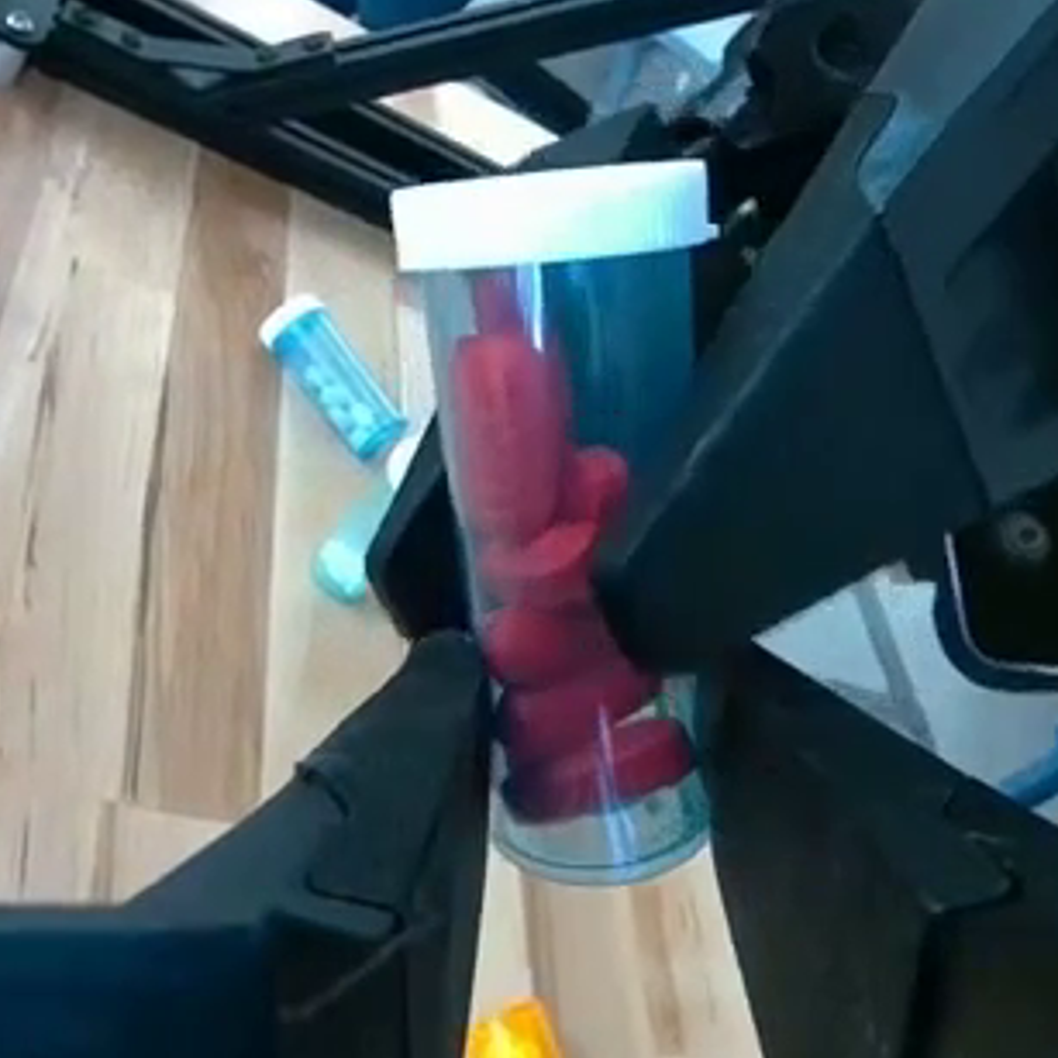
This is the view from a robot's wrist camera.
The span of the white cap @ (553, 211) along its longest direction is 2.7 centimeters.
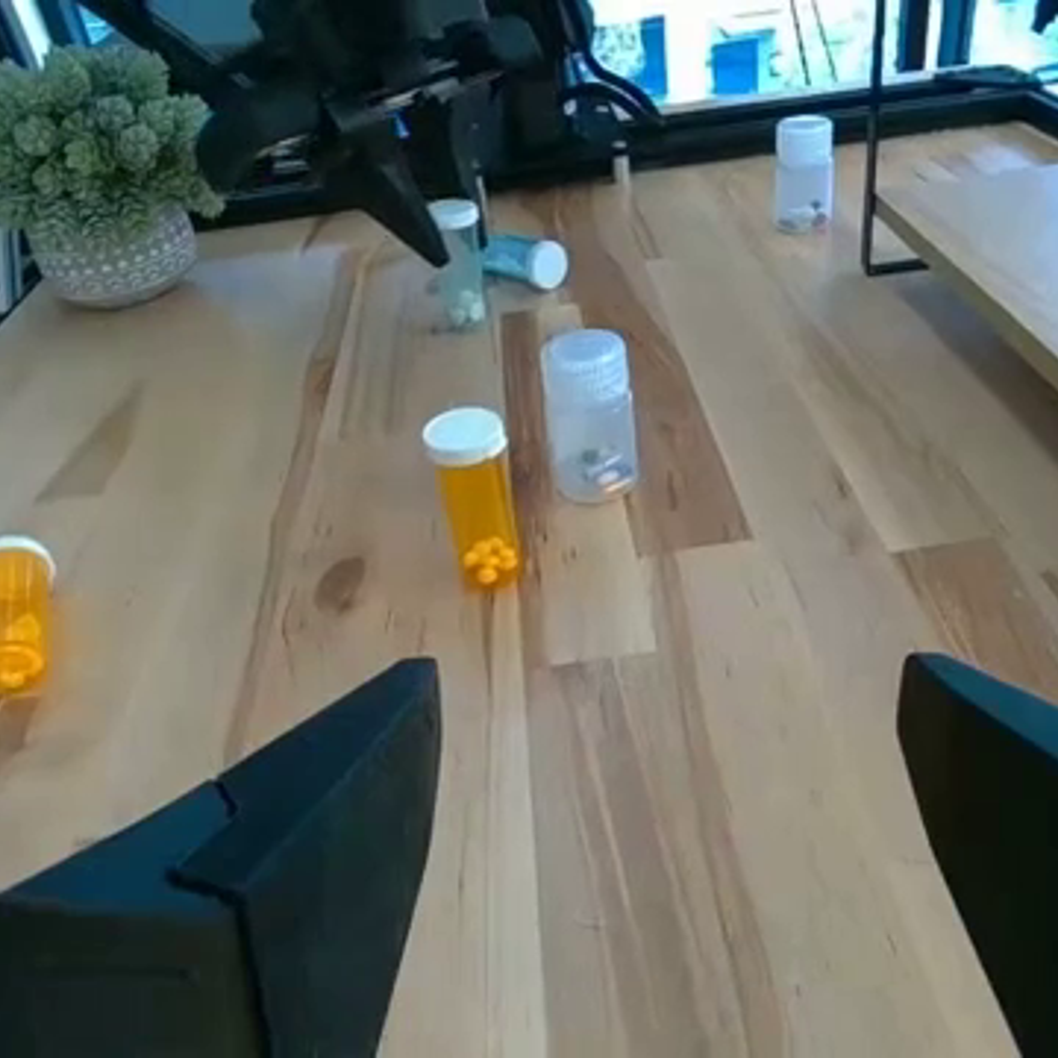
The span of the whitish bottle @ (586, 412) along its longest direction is 6.7 centimeters.
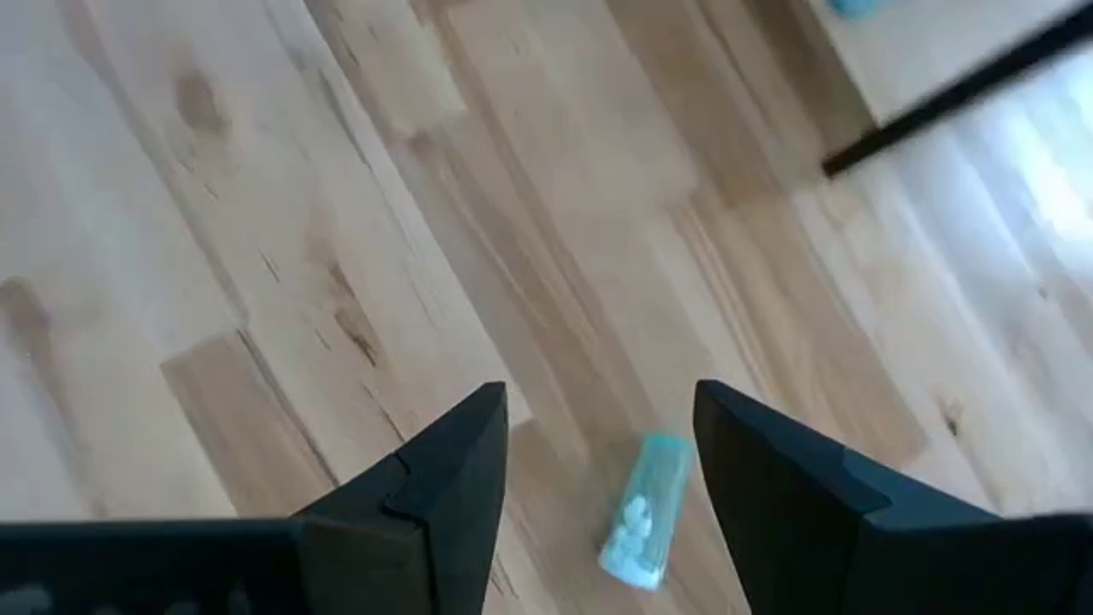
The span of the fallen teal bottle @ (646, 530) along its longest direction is 6.8 centimeters.
